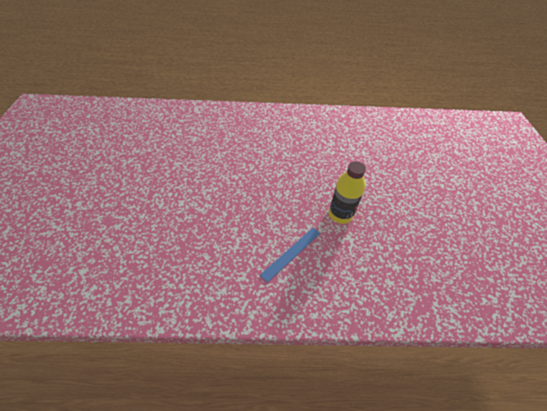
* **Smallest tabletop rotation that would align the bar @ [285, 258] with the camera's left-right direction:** 45 deg
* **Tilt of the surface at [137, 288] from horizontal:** 0 deg
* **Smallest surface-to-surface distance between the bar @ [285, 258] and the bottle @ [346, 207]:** 1.7 in
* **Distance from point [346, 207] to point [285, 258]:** 5.8 in
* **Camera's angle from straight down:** 38 deg
